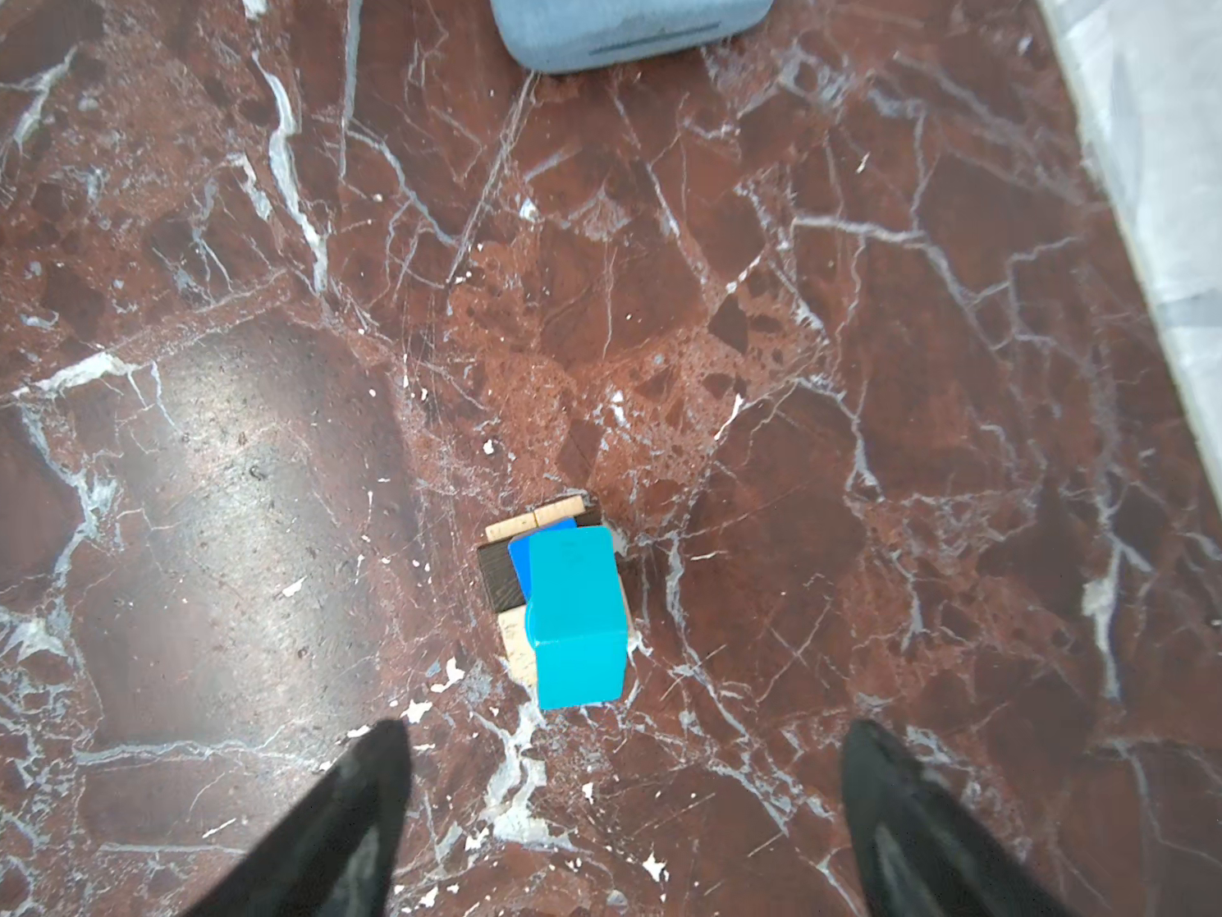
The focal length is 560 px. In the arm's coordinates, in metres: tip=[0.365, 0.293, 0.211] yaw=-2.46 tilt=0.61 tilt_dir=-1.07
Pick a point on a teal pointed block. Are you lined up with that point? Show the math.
Teal pointed block: at (576, 614)
Where the gripper would land if lowered straight down: (581, 635)
Error right in the picture ~ -0.001 m
Error up in the picture ~ 0.006 m
Picture right, in the arm's axes = (cos(yaw), sin(yaw)) = (cos(-2.46), sin(-2.46)) = (-0.777, -0.630)
Picture up, in the arm's axes = (-sin(yaw), cos(yaw)) = (0.630, -0.777)
Move = error right * picture right + error up * picture up = -0.001 * (-0.777, -0.630) + 0.006 * (0.630, -0.777) = (0.005, -0.004) m
New position = tip + move = (0.365, 0.293) + (0.005, -0.004) = (0.370, 0.289) m
Distance to move = sqrt(0.005**2 + (-0.004)**2) = 0.006 m
Lined up (within 0.02 m)? 0.006 < 0.02, so yes
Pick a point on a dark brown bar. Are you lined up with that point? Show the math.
Dark brown bar: at (501, 585)
Where the gripper would land if lowered straight down: (581, 635)
Error right in the picture ~ -0.032 m
Error up in the picture ~ 0.004 m
Picture right, in the arm's axes = (cos(yaw), sin(yaw)) = (cos(-2.46), sin(-2.46)) = (-0.777, -0.630)
Picture up, in the arm's axes = (-sin(yaw), cos(yaw)) = (0.630, -0.777)
Move = error right * picture right + error up * picture up = -0.032 * (-0.777, -0.630) + 0.004 * (0.630, -0.777) = (0.027, 0.017) m
New position = tip + move = (0.365, 0.293) + (0.027, 0.017) = (0.392, 0.310) m
Distance to move = sqrt(0.027**2 + 0.017**2) = 0.032 m
Lined up (within 0.02 m)? 0.032 >= 0.02, so no
